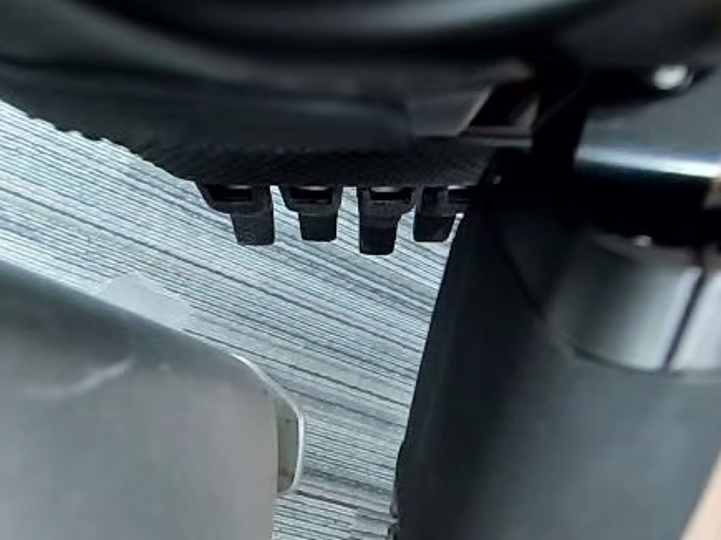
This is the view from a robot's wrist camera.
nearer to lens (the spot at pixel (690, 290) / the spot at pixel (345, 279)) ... The spot at pixel (690, 290)
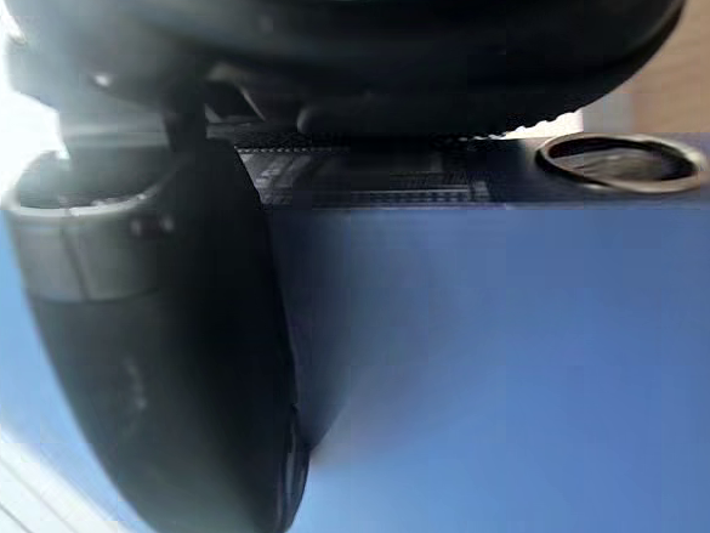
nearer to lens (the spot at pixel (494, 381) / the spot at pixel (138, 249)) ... The spot at pixel (138, 249)
